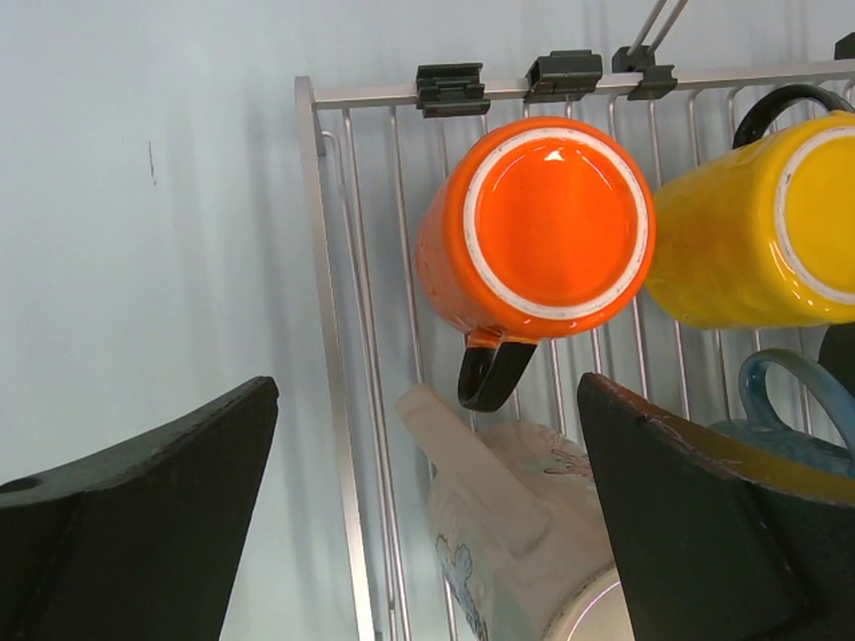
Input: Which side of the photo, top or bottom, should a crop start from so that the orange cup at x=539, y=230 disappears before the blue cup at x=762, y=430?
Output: Top.
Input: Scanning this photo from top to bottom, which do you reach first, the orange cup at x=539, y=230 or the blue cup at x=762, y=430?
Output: The orange cup.
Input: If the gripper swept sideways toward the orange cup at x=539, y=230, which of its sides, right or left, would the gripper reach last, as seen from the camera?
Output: Right.
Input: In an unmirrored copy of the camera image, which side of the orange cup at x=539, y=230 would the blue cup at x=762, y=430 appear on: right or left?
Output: Right.
